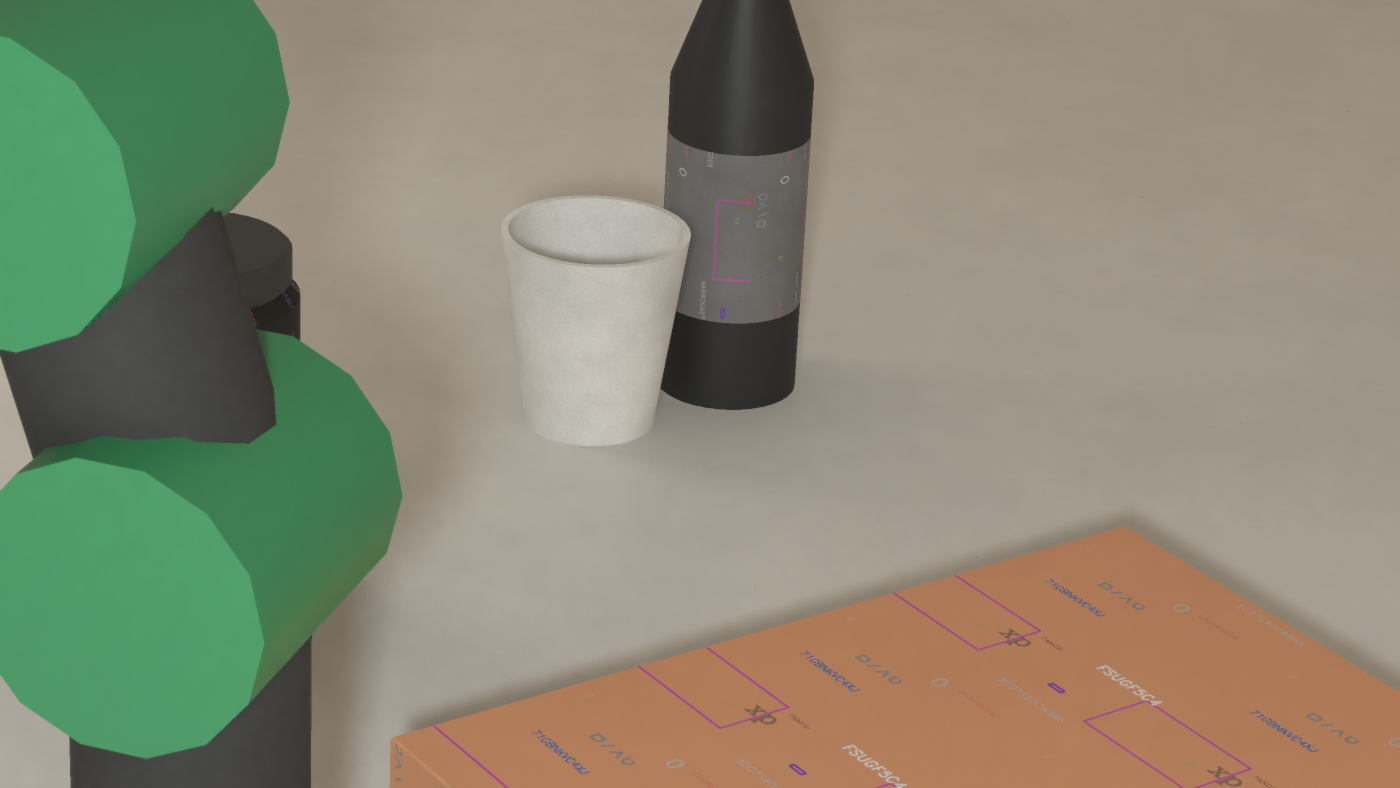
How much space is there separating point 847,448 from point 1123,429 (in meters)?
0.122

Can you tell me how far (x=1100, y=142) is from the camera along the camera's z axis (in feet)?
6.185

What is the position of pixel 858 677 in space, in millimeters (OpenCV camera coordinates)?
(53, 95, 1244)

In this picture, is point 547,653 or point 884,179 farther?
point 884,179

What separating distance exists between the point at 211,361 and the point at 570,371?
0.549 meters

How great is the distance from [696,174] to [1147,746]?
0.408 metres

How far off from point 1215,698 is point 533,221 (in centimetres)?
42.3

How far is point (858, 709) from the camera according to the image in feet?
4.017

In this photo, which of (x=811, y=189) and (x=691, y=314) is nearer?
(x=691, y=314)

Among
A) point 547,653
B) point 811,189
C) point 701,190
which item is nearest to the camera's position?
point 547,653

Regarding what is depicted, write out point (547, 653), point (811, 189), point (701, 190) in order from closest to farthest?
point (547, 653), point (701, 190), point (811, 189)

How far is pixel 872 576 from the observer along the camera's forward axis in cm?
143.7

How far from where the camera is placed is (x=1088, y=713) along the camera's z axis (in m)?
1.229

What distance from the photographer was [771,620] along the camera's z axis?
1400 millimetres

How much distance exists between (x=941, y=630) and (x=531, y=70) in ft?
2.396

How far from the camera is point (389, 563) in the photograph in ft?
4.684

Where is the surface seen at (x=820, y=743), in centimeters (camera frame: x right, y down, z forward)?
(3.9, 11.3, 120.3)

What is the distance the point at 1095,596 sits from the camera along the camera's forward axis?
1.306m

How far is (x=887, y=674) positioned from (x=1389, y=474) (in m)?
0.377

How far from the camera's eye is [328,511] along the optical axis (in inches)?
39.13

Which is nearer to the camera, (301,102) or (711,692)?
(711,692)

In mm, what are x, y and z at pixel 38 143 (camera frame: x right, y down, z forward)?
(-164, -62, 920)

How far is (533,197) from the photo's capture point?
1.779 m
